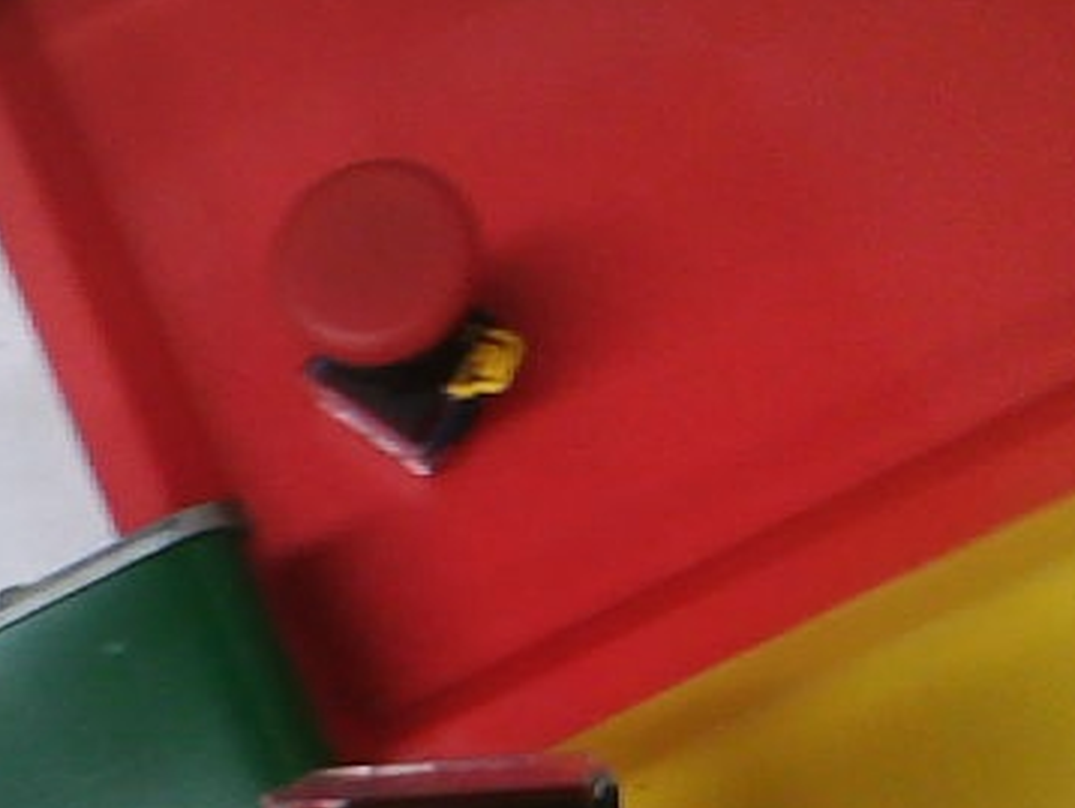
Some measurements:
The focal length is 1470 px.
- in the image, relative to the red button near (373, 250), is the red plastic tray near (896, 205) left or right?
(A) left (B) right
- (B)
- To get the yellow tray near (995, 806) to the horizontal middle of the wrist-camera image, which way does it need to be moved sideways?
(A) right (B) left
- (B)
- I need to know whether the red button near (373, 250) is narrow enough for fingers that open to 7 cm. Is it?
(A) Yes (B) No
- (A)
